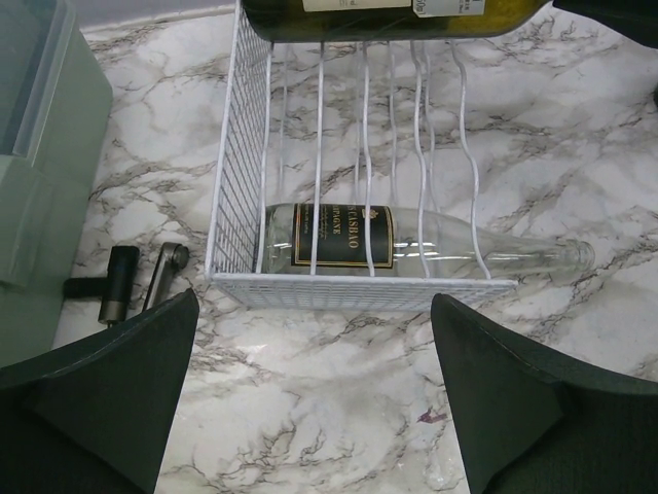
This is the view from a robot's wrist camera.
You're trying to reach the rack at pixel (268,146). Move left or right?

Left.

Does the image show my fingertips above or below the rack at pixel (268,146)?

Below.

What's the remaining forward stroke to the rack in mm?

Approx. 291 millimeters.

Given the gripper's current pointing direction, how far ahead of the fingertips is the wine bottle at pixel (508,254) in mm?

Approx. 177 millimeters.

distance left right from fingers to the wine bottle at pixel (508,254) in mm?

185 millimeters right.

